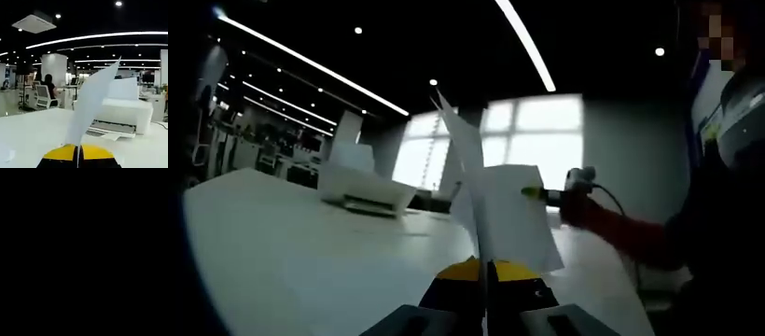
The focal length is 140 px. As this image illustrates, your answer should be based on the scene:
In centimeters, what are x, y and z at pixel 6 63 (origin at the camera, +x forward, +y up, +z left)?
(471.8, 85.6, 311.8)

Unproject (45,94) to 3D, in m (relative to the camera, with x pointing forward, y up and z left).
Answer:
(3.071, -0.256, 0.915)

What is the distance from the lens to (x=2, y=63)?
15.351 feet

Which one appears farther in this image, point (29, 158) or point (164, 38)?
point (164, 38)

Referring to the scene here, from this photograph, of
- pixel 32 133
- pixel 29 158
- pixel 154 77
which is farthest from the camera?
pixel 154 77

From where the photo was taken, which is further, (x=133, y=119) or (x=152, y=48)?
(x=152, y=48)

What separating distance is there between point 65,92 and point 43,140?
322.4 cm

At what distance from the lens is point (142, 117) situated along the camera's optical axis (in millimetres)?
584

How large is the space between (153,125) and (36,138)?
2.255 ft

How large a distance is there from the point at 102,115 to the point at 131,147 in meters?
0.269

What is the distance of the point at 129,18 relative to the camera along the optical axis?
3330 mm

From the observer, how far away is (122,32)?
153.46 inches

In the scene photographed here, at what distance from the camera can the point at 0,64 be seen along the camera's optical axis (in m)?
4.573

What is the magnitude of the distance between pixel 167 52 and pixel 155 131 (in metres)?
5.444

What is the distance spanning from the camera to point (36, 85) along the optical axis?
3.178 meters

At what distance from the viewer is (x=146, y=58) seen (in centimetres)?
513.6

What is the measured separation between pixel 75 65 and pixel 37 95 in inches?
100.77

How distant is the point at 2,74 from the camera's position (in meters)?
4.616

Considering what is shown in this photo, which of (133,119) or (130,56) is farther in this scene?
(130,56)

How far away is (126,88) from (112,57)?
15.013 ft

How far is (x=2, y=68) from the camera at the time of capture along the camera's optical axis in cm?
462.8

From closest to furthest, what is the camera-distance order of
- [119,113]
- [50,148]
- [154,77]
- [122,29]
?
[50,148] → [119,113] → [122,29] → [154,77]

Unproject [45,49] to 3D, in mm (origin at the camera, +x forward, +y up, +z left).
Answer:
(5189, 1406, 1546)
